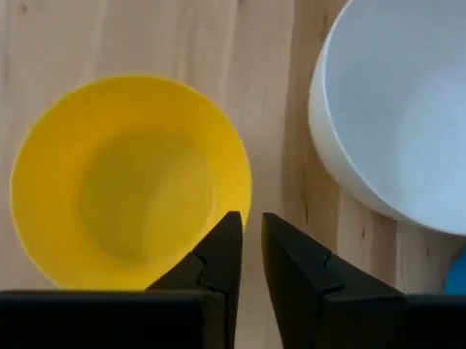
**Question:** For the yellow bowl at (130, 184), what's the left/right correction for the gripper (mm)?
**Answer:** 74 millimeters to the left

**Question:** how do i move the hand so it points straight at the white bowl at (426, 108), left/right and up/down
Measure in mm.
**Answer:** 147 millimeters to the right / 23 millimeters up

**Question:** How much more must the gripper move forward for its fingers to be level with the yellow bowl at (130, 184) (mm)?
**Answer:** 102 millimeters

**Question:** How far does the white bowl at (426, 108) lie from the point of view of this shot (mm)?
**Answer:** 243 millimeters

